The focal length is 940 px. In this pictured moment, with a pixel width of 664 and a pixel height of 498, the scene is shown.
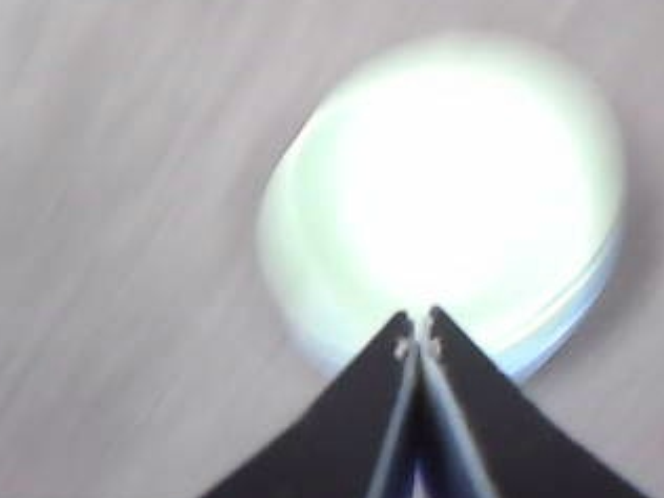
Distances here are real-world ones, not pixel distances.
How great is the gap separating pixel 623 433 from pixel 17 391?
275mm

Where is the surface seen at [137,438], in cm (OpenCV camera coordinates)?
(-8.5, 8.3, 44.1)

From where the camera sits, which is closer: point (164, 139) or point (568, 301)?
point (568, 301)

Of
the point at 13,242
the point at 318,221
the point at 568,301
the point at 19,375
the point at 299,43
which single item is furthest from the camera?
the point at 299,43

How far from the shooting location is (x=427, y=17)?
55.0 cm

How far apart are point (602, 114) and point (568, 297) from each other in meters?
0.15

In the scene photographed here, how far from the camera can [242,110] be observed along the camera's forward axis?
0.54 m

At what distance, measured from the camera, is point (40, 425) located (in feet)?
1.49

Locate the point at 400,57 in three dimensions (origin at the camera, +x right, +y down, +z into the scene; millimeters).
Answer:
(39, -110, 536)

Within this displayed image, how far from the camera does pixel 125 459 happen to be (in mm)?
438

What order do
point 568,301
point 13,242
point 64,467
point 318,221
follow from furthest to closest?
point 13,242
point 64,467
point 318,221
point 568,301

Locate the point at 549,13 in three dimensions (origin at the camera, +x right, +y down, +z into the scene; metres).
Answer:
(0.126, -0.137, 0.533)

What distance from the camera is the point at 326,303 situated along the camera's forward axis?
0.40 metres

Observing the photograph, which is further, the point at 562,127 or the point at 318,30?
the point at 318,30

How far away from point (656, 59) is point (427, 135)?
160 millimetres

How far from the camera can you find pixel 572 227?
0.39 m

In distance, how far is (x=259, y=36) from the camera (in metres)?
0.57

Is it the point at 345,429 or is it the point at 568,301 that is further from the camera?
the point at 568,301

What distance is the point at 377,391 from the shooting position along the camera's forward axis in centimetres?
10.5

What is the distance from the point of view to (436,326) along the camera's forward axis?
0.13m

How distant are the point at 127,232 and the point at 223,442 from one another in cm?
13.2

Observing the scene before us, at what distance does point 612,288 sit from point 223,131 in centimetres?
23.0

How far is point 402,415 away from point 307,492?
0.073 feet
